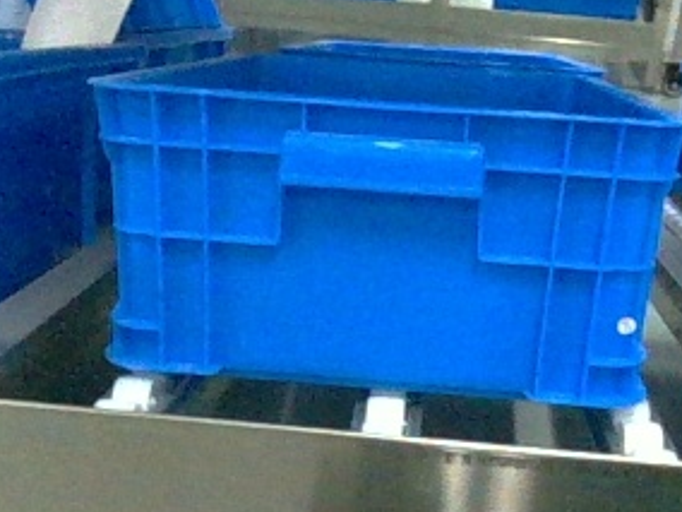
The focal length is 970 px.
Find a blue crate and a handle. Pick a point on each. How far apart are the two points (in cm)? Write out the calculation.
Blue crate: at (385, 217), depth ≈ 52.3 cm
Handle: at (315, 157), depth ≈ 49.8 cm
Offset in the image plane ≈ 4.4 cm
Depth offset = 52.3 − 49.8 = 2.5 cm
Distance = √(offset in the image plane² + depth offset²) = √(4.4² + 2.5²) = 5.1 cm
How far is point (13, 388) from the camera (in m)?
0.55
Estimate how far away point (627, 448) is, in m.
0.55
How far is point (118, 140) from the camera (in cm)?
50.9
